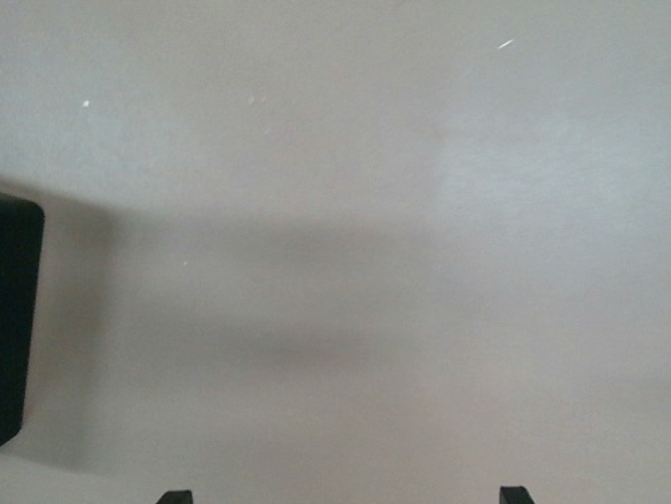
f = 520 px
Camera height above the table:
16.5 in
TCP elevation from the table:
10.7 in
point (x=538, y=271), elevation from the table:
0.0 in
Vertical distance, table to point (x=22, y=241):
1.1 in
